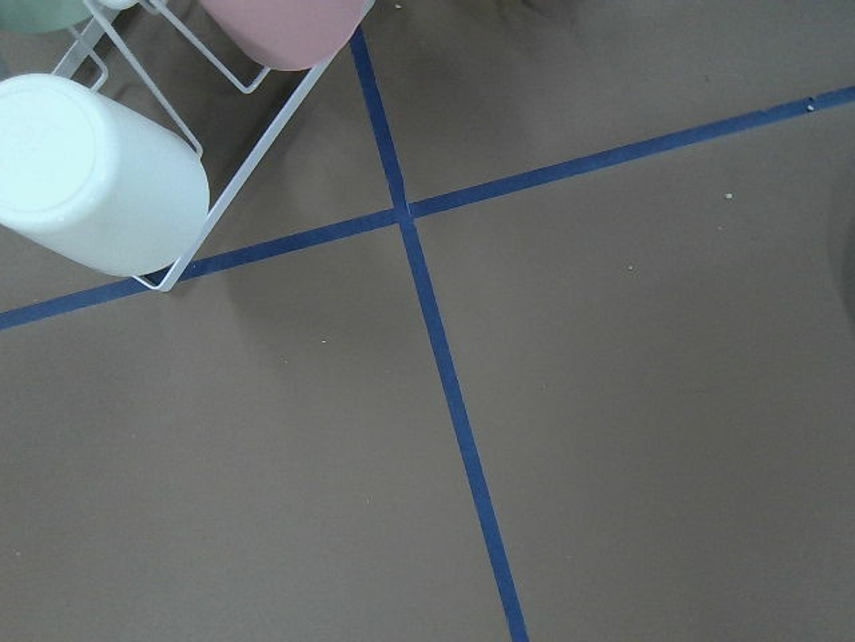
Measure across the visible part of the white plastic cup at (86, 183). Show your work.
Physical span ≈ 6.0 cm
Endpoints: (54, 249), (125, 107)
Span in the image = √((125 - 54)² + (249 - 107)²) = 159 px
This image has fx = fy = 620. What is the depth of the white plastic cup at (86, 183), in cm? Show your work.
Distance = focal length × physical span / span in the image = 620 × 6.0 / 159 = 23.4 cm
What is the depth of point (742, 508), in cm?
37.5
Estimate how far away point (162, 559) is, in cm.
36.9
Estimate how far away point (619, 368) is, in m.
0.378
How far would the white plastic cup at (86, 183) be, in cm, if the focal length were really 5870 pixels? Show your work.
Distance = focal length × physical span / span in the image = 5870 × 6.0 / 159 = 221.5 cm
